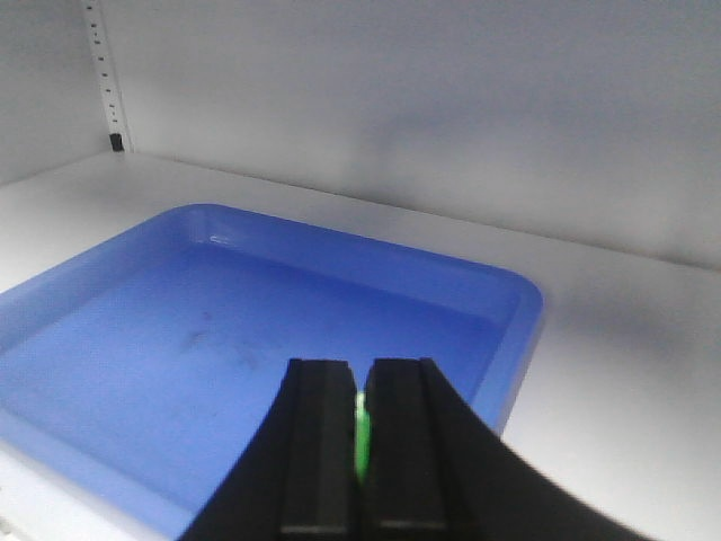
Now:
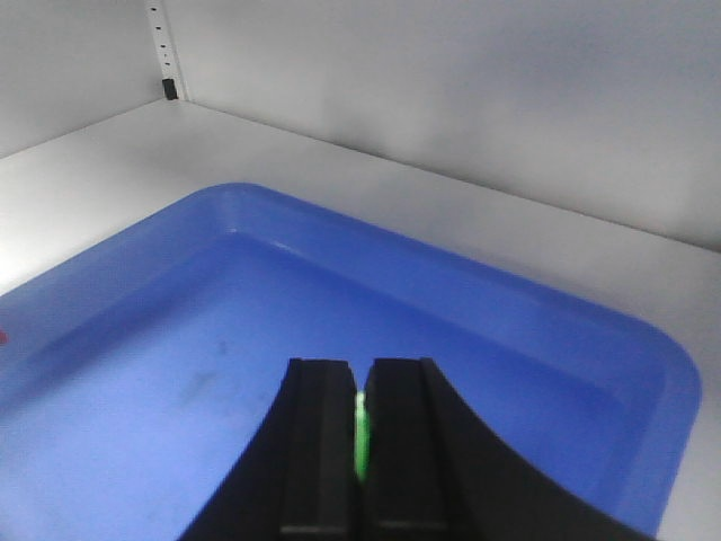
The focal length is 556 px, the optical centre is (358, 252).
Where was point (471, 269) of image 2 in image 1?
[391, 250]
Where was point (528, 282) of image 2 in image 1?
[431, 254]
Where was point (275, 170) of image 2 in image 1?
[224, 201]
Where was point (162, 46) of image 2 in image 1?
[111, 106]
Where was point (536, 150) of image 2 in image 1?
[431, 176]
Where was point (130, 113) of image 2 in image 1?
[81, 162]
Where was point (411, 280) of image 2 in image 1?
[348, 262]
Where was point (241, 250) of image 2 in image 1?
[208, 254]
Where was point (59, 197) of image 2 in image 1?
[32, 226]
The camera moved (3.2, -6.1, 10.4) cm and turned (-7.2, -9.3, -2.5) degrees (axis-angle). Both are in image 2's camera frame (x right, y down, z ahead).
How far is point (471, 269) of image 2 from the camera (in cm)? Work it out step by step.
In image 1: (391, 250)
Lens distortion: small
With the camera's turn undone = (391, 250) rotated by (7.2, 9.3, 2.5) degrees = (486, 182)
Shift in y = 182 − 269 = -87 px
Pixels from centre = 182 − 252 = -70 px
Depth = (focal length × move down − pixels from centre × move ahead) ÷ shift = (556 × (-6.1) − (-70) × 10.4) ÷ (-87) = (-3391.6 − (-728)) ÷ (-87) = -2663.6 ÷ (-87) = 30.6 cm
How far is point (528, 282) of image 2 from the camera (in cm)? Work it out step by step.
In image 1: (431, 254)
Lens distortion: small
With the camera's turn undone = (431, 254) rotated by (7.2, 9.3, 2.5) degrees = (528, 188)
Shift in y = 188 − 282 = -94 px
Pixels from centre = 188 − 252 = -64 px
Depth = (focal length × move down − pixels from centre × move ahead) ÷ shift = (556 × (-6.1) − (-64) × 10.4) ÷ (-94) = (-3391.6 − (-665.6)) ÷ (-94) = -2726 ÷ (-94) = 29.0 cm
